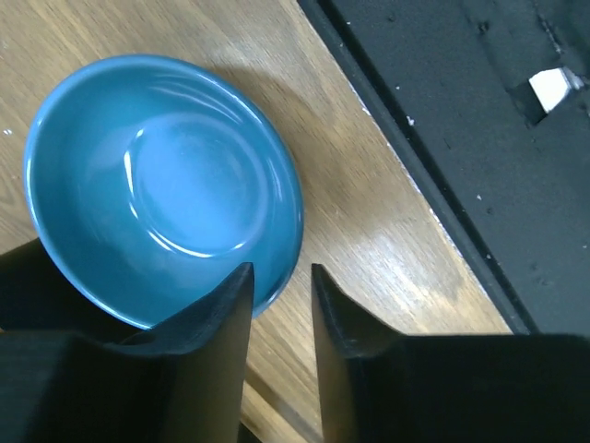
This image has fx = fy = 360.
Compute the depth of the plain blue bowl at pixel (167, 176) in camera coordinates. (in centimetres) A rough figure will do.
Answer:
About 17 centimetres.
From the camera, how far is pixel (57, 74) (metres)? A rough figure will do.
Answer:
About 0.17 metres.
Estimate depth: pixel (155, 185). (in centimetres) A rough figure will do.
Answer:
17 centimetres or so.
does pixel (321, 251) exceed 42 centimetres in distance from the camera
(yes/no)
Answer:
No
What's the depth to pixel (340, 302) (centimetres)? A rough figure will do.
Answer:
Maybe 10 centimetres.
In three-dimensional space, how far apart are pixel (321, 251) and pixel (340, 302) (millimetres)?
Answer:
Roughly 87 millimetres in a straight line.
